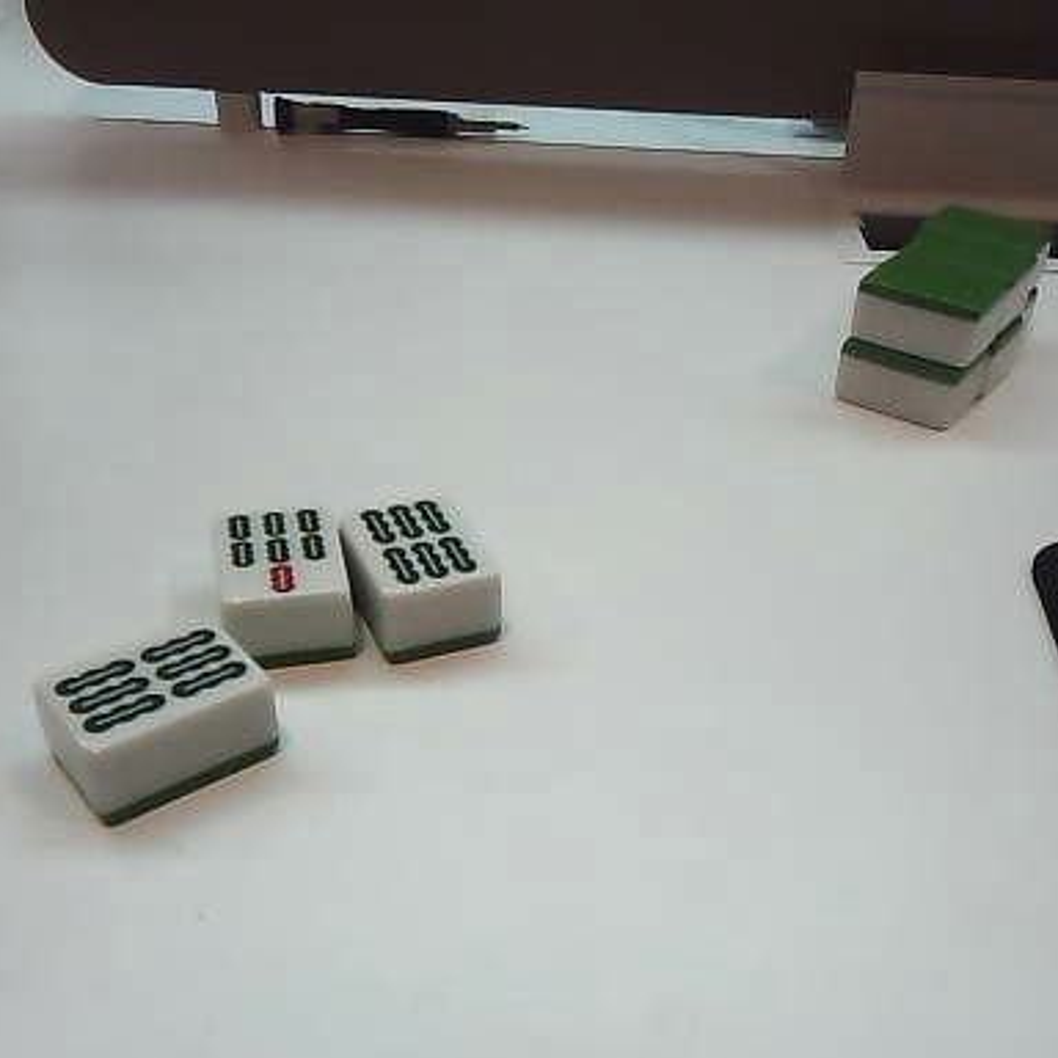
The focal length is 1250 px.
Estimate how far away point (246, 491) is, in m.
0.390
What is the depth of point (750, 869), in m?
0.274
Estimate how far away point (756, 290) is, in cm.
53.9
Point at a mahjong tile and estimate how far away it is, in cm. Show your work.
Position in the image: (155, 717)
Opposite edges: (55, 760), (264, 673)
Size in pixels = sqrt((264 - 55)**2 + (760 - 673)**2) = 226 px
Physical size ~ 4.8 cm
Depth = focal length * physical size / size in pixels = 1250 * 4.8 / 226 = 26.5 cm
